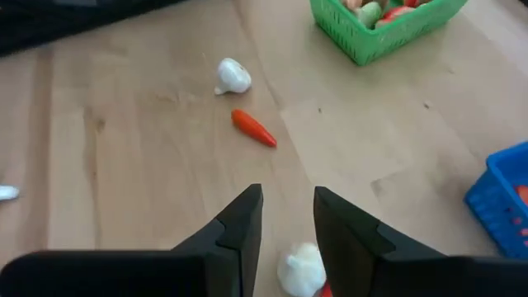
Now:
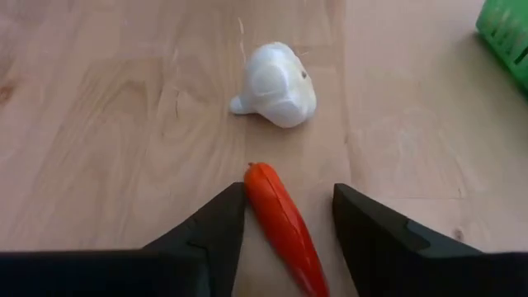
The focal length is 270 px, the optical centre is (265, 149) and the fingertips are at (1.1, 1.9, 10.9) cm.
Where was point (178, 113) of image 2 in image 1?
[192, 103]
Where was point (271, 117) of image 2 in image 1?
[235, 90]
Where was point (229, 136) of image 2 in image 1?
[219, 104]
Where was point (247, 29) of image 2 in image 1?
[207, 55]
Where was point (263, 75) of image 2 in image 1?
[225, 74]
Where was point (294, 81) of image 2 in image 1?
[238, 72]
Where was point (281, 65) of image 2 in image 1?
[231, 68]
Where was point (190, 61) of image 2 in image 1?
[186, 78]
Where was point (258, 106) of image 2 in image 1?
[228, 87]
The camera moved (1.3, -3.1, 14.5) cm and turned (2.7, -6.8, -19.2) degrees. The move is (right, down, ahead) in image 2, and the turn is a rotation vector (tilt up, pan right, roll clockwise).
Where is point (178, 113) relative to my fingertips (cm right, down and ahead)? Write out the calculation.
Same point in image 1: (192, 103)
Lens distortion: small
Without the rotation = (192, 103) rotated by (-2.7, 6.8, 19.2) degrees = (242, 101)
Shift in x = 242 - 178 = 64 px
Pixels from centre = 242 - 265 = -23 px
Depth = (focal length * move right - pixels from centre * move ahead) / shift = (270 * 1.3 - (-23) * 14.5) / 64 = (351 - (-333.5)) / 64 = 684.5 / 64 = 10.7 cm
Right of the camera = (x - centre x) * depth / focal length = (178 - 265) * 10.7 / 270 = -3.4 cm
Down from the camera = (y - centre y) * depth / focal length = (113 - 149) * 10.7 / 270 = -1.4 cm
From the fingertips = (right, down, depth) - fingertips = (-3.4, -1.4, 10.7) - (1.1, 1.9, 10.9) = (-4.5, -3.3, -0.2) cm
Between the fingers? no
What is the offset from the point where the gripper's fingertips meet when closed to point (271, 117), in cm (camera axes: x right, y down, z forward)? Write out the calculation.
Same point in image 1: (235, 90)
Lens distortion: small
Without the rotation = (235, 90) rotated by (-2.7, 6.8, 19.2) degrees = (285, 102)
Shift in y = 102 - 117 = -15 px
Pixels from centre = 102 - 149 = -47 px
Depth = (focal length * move down - pixels from centre * move ahead) / shift = (270 * (-3.1) - (-47) * 14.5) / (-15) = (-837 - (-681.5)) / (-15) = -155.5 / (-15) = 10.4 cm
Right of the camera = (x - centre x) * depth / focal length = (271 - 265) * 10.4 / 270 = 0.2 cm
Down from the camera = (y - centre y) * depth / focal length = (117 - 149) * 10.4 / 270 = -1.2 cm
From the fingertips = (right, down, depth) - fingertips = (0.2, -1.2, 10.4) - (1.1, 1.9, 10.9) = (-0.9, -3.1, -0.5) cm
Between the fingers? no
